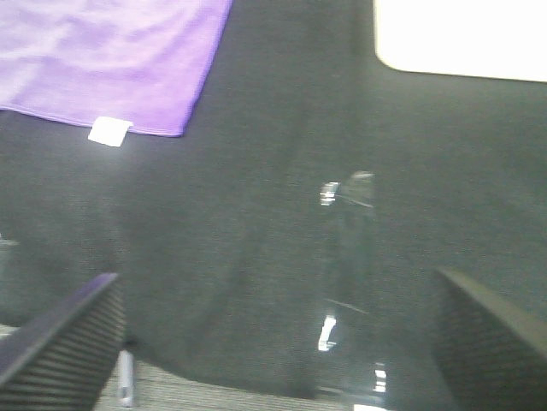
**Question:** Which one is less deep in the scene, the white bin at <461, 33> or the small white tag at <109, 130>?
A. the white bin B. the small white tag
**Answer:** B. the small white tag

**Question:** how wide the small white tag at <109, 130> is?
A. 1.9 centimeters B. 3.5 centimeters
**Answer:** B. 3.5 centimeters

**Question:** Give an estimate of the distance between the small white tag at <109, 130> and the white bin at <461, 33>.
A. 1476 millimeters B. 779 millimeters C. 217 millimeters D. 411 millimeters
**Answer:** D. 411 millimeters

